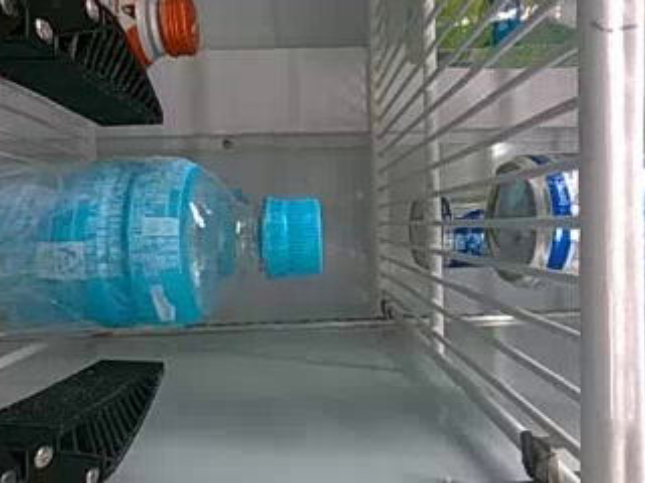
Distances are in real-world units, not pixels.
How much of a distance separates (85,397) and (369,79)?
1.248 feet

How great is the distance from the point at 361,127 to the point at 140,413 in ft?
1.147

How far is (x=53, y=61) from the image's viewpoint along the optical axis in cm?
12.2

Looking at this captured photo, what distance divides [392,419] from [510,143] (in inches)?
13.66

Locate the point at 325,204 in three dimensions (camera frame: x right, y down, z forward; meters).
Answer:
(0.003, -0.038, 0.446)

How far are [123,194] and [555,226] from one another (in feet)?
0.442

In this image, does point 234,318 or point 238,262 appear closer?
point 238,262

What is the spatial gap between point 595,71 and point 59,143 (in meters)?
0.420

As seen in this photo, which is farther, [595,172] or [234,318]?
[234,318]

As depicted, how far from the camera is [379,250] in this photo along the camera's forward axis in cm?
43.4

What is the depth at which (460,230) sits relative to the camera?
0.282 m

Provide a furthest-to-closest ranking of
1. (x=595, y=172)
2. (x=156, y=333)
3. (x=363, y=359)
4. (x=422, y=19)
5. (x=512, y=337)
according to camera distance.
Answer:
1. (x=156, y=333)
2. (x=512, y=337)
3. (x=363, y=359)
4. (x=422, y=19)
5. (x=595, y=172)

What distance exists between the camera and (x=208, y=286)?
15.6cm

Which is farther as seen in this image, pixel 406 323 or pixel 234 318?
pixel 234 318

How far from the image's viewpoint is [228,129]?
1.426 ft

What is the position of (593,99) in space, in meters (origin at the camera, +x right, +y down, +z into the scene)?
(0.067, -0.035, 0.108)

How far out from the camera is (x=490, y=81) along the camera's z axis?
0.438 metres

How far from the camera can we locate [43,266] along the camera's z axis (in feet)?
0.452

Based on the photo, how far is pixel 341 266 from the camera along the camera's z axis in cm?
44.8

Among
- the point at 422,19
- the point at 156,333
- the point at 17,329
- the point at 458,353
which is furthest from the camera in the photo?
the point at 156,333

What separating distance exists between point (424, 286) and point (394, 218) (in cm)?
8.0

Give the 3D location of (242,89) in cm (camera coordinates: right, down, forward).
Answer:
(-7.9, -15.1, 43.3)

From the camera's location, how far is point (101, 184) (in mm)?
145
